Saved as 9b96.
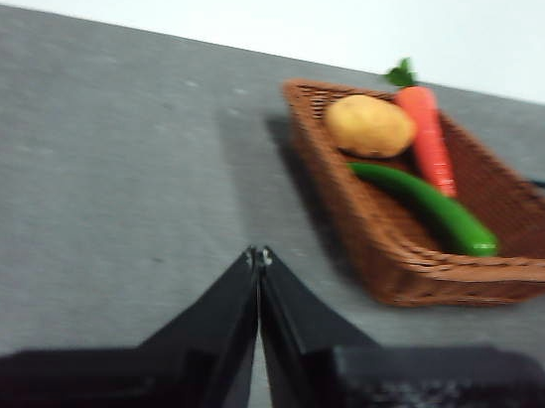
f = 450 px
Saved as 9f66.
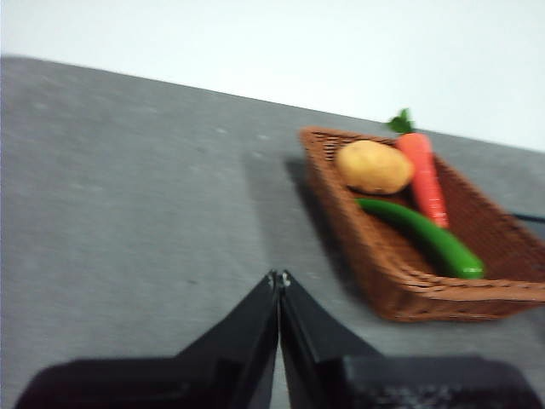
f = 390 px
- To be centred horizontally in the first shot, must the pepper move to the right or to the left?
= left
